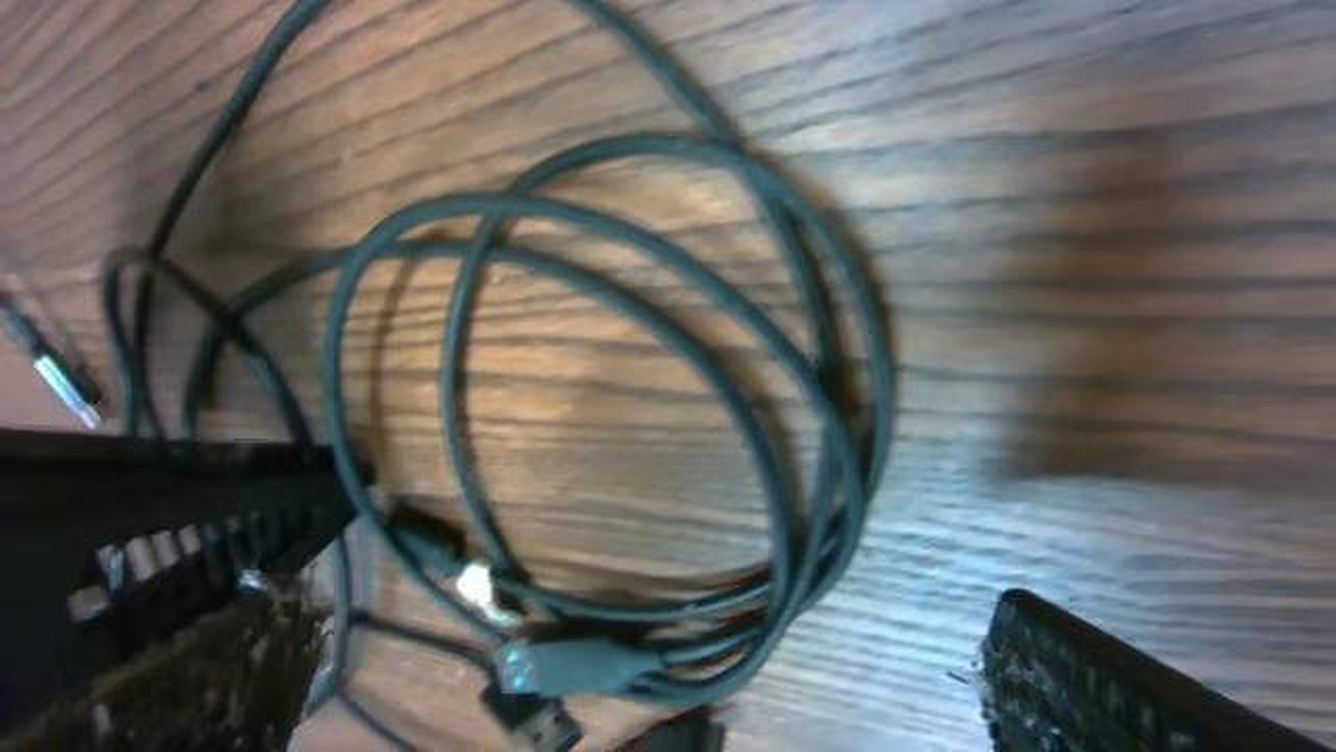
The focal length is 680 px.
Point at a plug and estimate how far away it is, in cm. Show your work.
Position in the image: (545, 667)
Opposite edges: (577, 640), (579, 694)
Size in pixels = √((579 − 577)² + (694 − 640)²) = 54 px
Real size ≈ 1.3 cm
Depth = focal length × real size ÷ size in pixels = 680 × 1.3 ÷ 54 = 16.4 cm
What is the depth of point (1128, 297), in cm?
9.7
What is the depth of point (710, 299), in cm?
12.5
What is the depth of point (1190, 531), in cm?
10.4
